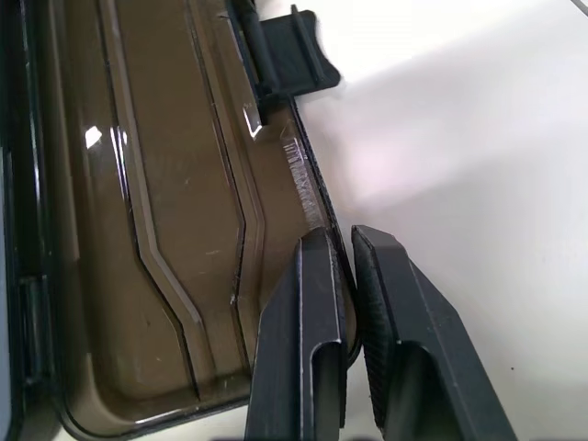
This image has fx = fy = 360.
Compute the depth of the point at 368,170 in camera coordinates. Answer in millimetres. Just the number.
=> 116
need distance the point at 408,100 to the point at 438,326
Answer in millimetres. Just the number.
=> 87
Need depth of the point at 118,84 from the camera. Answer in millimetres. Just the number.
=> 116
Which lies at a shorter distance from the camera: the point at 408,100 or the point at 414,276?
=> point at 414,276
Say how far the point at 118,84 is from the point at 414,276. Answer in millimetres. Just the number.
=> 106
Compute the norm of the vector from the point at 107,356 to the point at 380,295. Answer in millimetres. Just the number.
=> 72
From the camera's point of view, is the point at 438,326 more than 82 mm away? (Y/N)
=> N.
